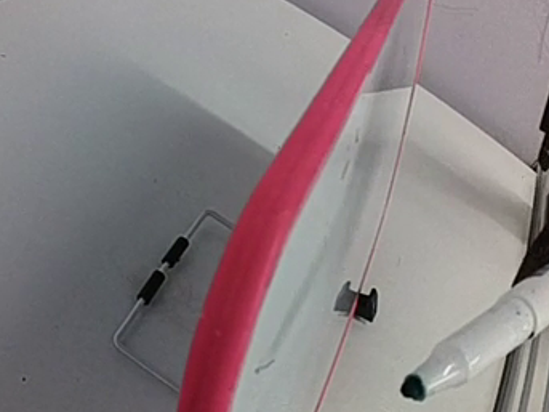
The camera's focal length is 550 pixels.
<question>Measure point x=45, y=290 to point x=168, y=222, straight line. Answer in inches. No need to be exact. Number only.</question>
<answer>5</answer>
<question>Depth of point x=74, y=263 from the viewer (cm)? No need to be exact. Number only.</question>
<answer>39</answer>
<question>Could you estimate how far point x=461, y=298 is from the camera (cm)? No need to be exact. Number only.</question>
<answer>53</answer>
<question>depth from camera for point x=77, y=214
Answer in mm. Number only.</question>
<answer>422</answer>
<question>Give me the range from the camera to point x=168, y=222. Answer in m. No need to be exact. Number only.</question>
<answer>0.45</answer>
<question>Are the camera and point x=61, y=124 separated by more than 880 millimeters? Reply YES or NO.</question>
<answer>NO</answer>
